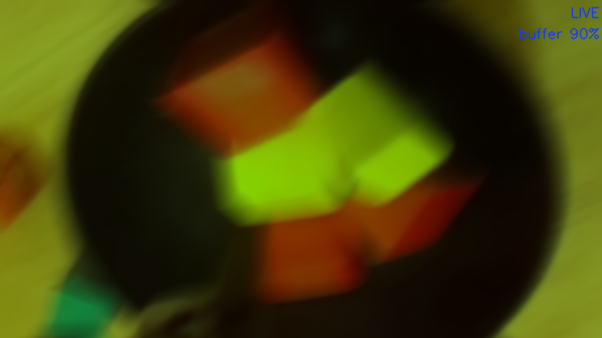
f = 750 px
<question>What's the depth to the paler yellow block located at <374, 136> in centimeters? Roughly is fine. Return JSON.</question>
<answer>{"value_cm": 25}</answer>
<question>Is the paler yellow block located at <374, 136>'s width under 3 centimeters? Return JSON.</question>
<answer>{"value": false}</answer>
